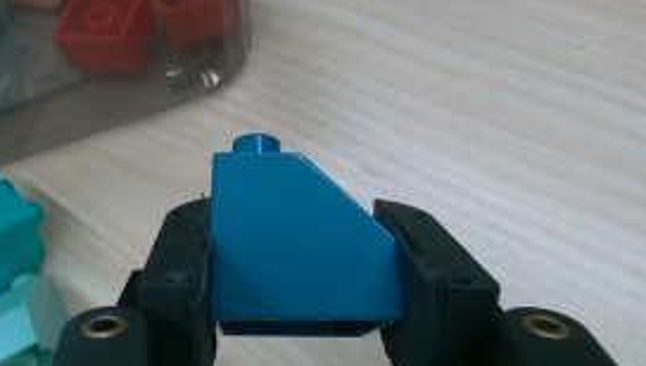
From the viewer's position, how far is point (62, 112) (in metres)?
0.186

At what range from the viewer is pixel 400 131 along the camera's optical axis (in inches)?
8.14

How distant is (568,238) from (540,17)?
0.328ft

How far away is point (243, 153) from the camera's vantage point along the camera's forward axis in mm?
108

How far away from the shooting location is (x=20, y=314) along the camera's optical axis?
5.49 inches

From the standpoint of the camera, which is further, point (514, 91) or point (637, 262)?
point (514, 91)

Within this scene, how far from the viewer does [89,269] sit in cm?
18.0

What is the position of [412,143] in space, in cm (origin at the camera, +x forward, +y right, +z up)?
(20.4, 3.3, 1.5)

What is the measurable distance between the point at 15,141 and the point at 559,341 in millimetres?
194

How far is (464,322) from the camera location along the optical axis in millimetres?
76

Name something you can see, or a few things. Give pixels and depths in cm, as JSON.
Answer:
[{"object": "blue sloped brick", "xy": [300, 248], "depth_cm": 9.2}]

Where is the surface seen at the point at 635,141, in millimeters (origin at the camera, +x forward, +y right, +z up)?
(203, 111, 15)

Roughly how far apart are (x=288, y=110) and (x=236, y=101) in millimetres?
23

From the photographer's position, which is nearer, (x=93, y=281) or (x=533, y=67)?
(x=93, y=281)

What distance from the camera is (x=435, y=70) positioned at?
221 mm

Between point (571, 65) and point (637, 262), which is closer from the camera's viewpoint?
point (637, 262)

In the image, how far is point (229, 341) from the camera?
168mm

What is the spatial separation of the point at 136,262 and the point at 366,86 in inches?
4.53
